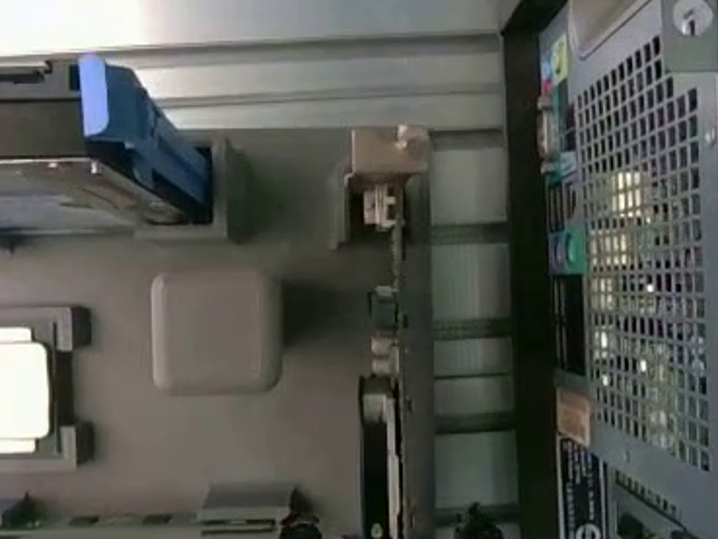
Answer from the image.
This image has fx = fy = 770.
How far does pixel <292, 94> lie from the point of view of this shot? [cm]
32.3 centimeters.
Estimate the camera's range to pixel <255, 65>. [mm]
323 millimeters.
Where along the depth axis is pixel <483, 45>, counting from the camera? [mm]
325 millimeters.
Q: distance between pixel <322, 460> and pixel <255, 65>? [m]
0.166 meters.
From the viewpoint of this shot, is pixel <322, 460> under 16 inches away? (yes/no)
Yes.
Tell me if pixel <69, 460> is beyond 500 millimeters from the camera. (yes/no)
No.
